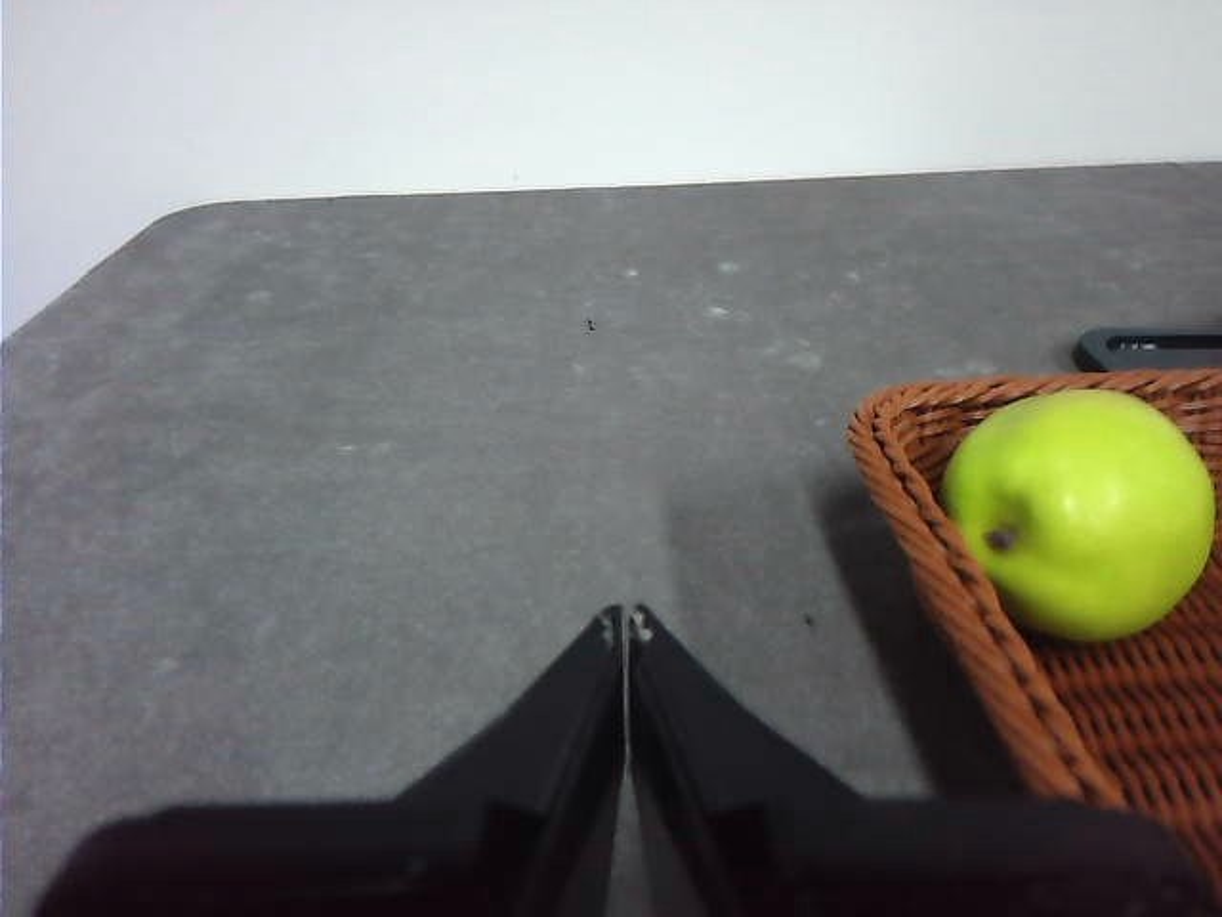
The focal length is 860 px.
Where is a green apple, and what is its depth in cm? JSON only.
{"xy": [1083, 509], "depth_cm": 23.0}
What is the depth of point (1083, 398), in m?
0.26
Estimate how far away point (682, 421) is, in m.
0.41
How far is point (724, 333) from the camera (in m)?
0.49
